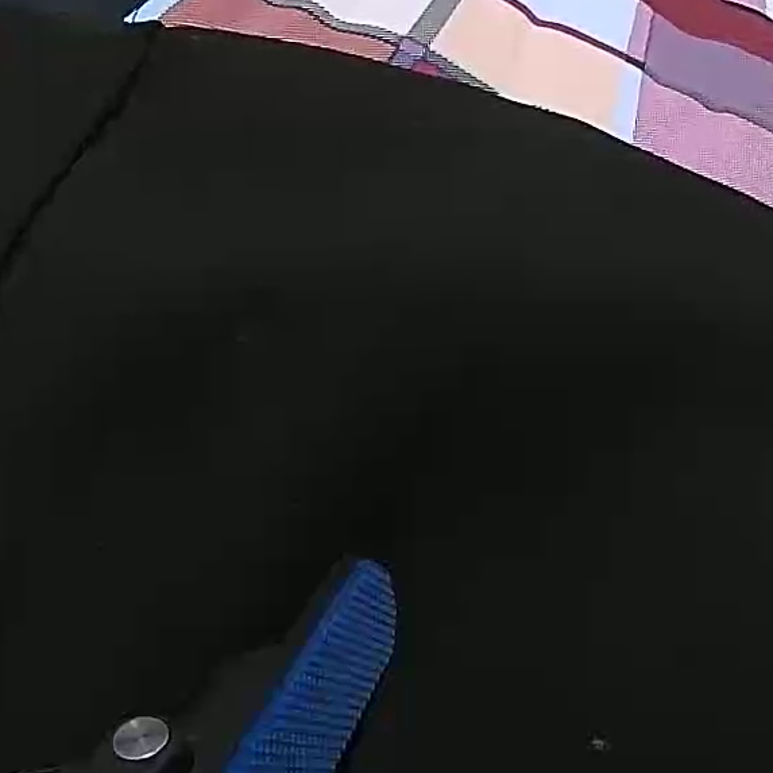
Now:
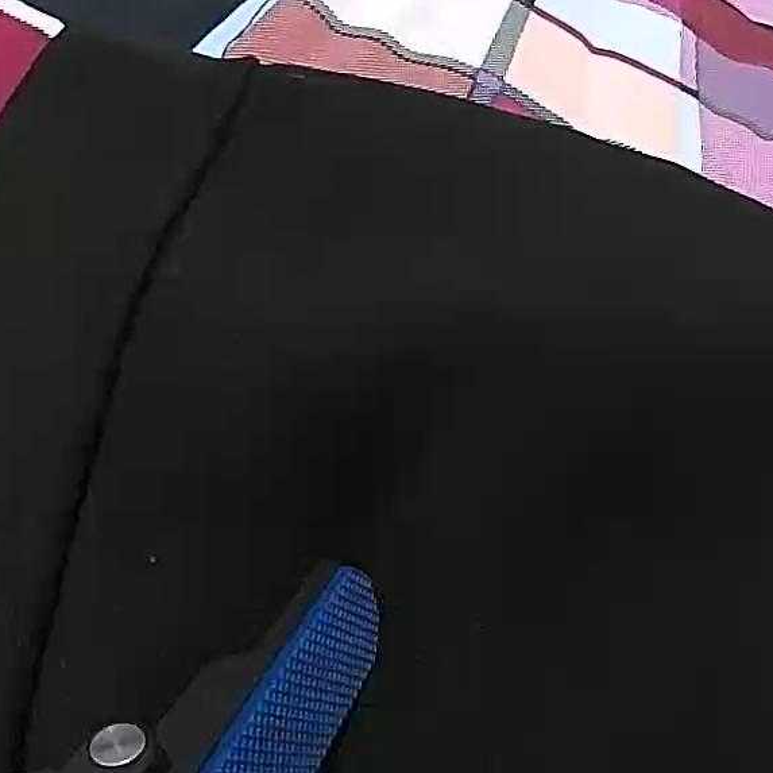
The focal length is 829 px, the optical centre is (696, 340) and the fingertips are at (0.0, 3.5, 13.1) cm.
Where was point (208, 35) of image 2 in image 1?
[140, 7]
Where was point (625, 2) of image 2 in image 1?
out of view
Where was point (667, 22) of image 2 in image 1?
out of view
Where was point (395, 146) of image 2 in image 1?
[302, 106]
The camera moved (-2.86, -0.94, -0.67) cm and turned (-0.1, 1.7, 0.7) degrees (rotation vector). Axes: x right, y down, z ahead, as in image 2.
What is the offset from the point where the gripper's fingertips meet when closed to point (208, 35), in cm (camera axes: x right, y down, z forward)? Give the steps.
Match in image 1: (140, 7)
Lens distortion: too large to triangulate
Depth by eye: about 16.4 cm
Right of the camera: about -11.7 cm
Down from the camera: about -7.3 cm
Offset = (right, down, depth) - fingertips = (-11.7, -7.3, 16.4) - (0.0, 3.5, 13.1) = (-11.7, -10.8, 3.3) cm
Between the fingers? no
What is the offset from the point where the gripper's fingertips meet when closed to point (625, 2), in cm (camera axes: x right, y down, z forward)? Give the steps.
Match in image 1: out of view, so can't triangulate
Depth by eye: about 31.0 cm
Right of the camera: about -2.8 cm
Down from the camera: about -13.5 cm
Offset = (right, down, depth) - fingertips = (-2.8, -13.5, 31.0) - (0.0, 3.5, 13.1) = (-2.8, -17.0, 17.9) cm
Between the fingers? no
